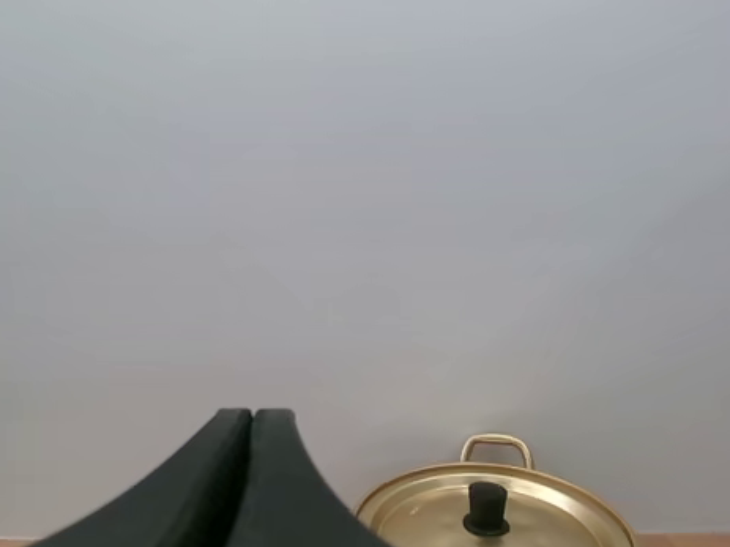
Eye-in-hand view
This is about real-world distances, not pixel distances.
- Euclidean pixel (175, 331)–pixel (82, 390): 9.3 cm.
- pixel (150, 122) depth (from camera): 43.4 cm.
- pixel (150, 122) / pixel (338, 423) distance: 26.9 cm.
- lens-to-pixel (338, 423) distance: 48.5 cm.
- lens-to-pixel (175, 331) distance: 46.7 cm.
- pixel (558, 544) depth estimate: 36.6 cm.
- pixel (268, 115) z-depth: 43.6 cm.
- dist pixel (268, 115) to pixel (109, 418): 27.1 cm.
